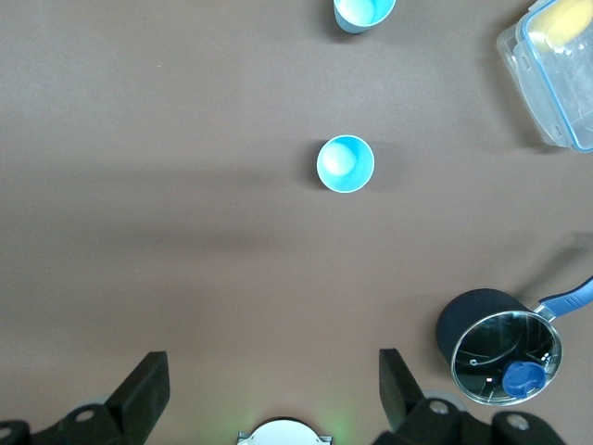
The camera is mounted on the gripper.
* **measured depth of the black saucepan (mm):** 547
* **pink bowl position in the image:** No pink bowl visible
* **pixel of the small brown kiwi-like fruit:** Not in this picture
